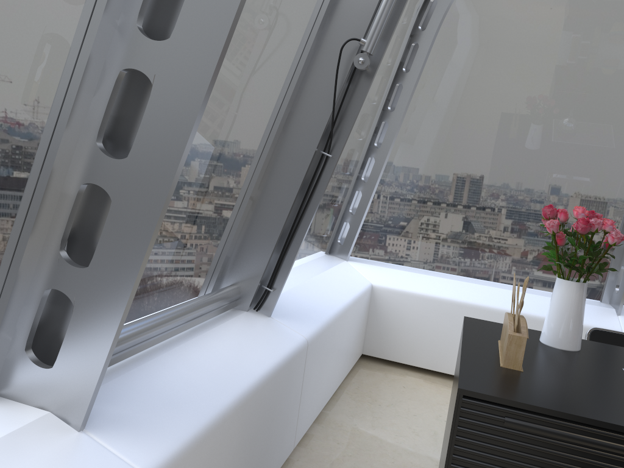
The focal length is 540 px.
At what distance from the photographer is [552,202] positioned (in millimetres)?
4124

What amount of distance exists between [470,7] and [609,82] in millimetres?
1087

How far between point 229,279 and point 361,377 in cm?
175

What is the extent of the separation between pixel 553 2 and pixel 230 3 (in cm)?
324

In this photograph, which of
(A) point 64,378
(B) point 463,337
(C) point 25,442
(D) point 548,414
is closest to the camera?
(C) point 25,442

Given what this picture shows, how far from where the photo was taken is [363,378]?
398cm

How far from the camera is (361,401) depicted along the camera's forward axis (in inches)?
140

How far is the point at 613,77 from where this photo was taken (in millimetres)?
3711

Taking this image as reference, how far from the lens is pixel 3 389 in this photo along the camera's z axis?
146cm

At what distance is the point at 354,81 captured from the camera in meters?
2.49

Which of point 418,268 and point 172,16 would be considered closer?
point 172,16

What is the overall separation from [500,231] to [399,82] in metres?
1.43

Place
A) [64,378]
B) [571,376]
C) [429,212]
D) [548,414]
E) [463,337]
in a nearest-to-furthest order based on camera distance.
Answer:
1. [64,378]
2. [548,414]
3. [571,376]
4. [463,337]
5. [429,212]

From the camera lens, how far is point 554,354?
214 cm

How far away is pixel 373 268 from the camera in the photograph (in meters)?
4.53

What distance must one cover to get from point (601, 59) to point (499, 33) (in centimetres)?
70

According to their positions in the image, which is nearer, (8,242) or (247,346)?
(8,242)

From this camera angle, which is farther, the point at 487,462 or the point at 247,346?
the point at 247,346

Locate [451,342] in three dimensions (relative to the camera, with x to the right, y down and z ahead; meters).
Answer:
(1.07, 0.83, 4.12)

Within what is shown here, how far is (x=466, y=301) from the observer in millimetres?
4079

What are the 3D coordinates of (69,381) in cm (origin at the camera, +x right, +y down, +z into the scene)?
(-63, 38, 140)

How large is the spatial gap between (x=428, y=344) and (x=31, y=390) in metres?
3.22

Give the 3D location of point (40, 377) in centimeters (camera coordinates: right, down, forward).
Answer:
(-71, 38, 142)
